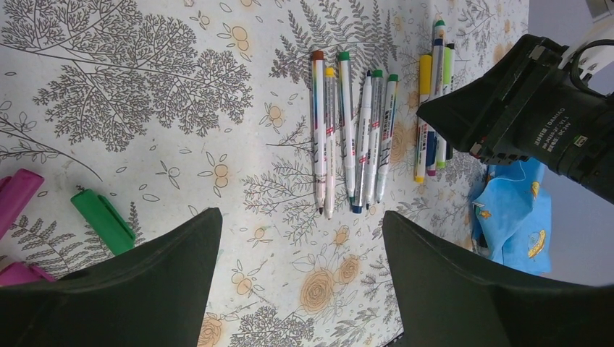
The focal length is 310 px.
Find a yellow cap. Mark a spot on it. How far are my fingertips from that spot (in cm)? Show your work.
Where the fingertips would meet: at (304, 216), depth ≈ 14.9 cm
Yellow cap: at (425, 58), depth ≈ 33.8 cm
Ahead = object depth - fingertip depth = 33.8 - 14.9 = 18.9 cm
Right of the fingertips ≈ 13.0 cm
Down from the fingertips ≈ -14.9 cm
Total distance = √(ahead² + right² + down²) = √(18.9² + 13.0² + (-14.9)²) = 27.4 cm
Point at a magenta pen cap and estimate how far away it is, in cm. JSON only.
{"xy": [19, 186], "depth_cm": 14.6}
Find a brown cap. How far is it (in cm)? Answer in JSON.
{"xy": [316, 54], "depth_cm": 24.9}
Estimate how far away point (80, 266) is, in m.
0.171
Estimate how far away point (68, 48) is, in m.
0.159
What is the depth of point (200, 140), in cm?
20.6
